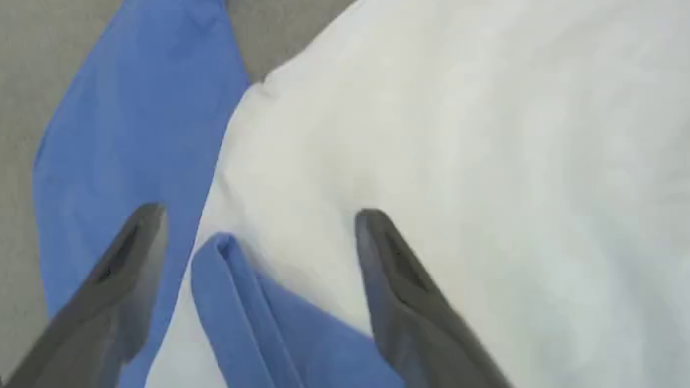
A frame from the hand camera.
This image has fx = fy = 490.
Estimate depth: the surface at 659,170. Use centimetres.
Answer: 19.1 cm
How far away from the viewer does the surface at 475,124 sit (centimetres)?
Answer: 20.0 cm
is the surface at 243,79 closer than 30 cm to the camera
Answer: yes
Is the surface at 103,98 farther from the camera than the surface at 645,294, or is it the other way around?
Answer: the surface at 103,98
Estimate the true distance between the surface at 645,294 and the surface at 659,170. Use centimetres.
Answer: 4.4 cm
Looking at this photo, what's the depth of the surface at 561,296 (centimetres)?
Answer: 18.0 cm
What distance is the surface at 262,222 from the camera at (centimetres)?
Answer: 19.4 cm
